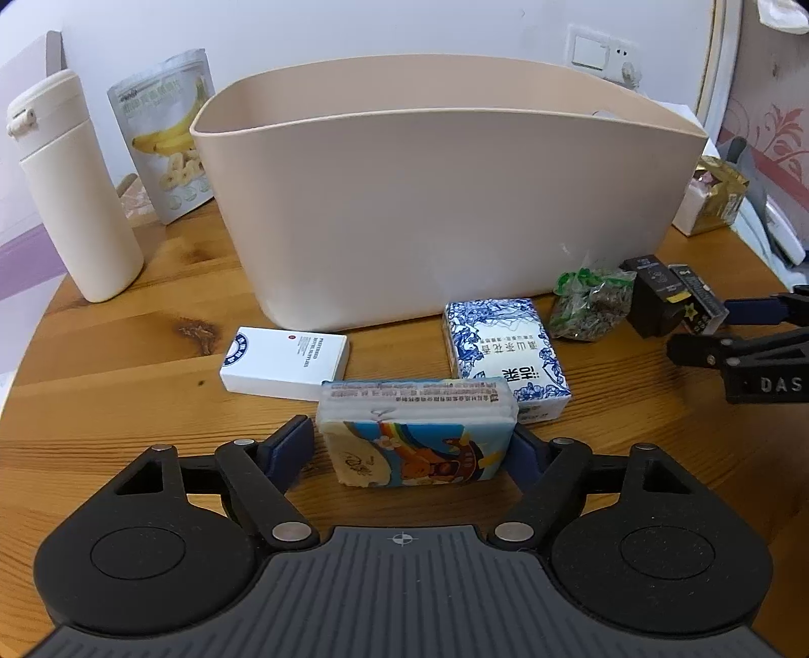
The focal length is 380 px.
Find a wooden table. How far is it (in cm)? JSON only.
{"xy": [126, 354], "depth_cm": 19.6}
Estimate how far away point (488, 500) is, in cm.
14.2
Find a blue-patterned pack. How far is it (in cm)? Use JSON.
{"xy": [505, 349], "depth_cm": 16.7}
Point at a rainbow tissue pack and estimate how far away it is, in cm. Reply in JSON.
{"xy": [419, 435], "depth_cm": 11.3}
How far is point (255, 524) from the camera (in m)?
0.063
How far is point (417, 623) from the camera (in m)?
0.041
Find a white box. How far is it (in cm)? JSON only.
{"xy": [285, 362], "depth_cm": 17.3}
